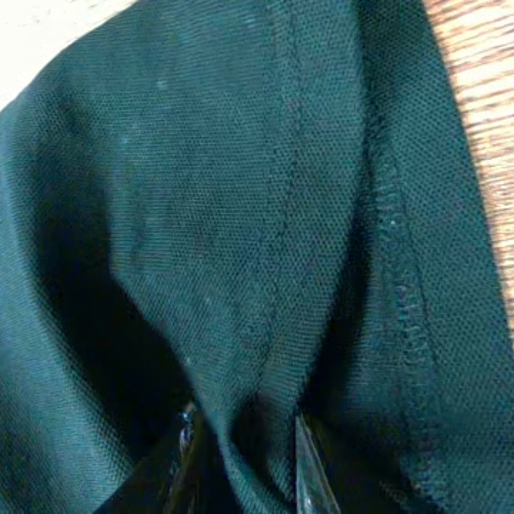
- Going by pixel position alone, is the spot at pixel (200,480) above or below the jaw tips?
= below
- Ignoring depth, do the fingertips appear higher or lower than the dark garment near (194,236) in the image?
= lower
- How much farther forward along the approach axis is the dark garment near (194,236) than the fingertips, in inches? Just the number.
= 1.2
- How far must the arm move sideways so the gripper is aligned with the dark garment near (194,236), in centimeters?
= left by 1.5
